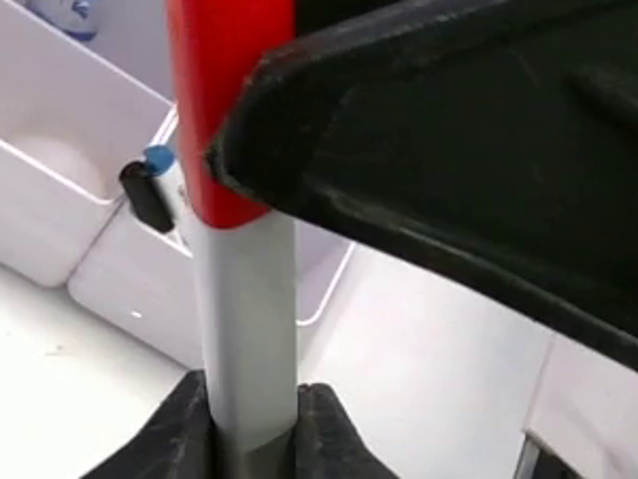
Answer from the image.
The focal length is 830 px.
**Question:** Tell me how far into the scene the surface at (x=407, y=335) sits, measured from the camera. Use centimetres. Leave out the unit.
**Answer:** 49.0

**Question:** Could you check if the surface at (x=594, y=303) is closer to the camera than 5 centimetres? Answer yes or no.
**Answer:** No.

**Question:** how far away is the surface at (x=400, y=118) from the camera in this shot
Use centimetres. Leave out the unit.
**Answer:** 8.3

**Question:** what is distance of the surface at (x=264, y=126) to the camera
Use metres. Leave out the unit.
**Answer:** 0.083

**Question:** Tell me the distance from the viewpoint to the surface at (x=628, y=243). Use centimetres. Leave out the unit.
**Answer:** 9.3

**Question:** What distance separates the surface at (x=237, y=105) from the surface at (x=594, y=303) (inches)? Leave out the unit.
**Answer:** 1.8

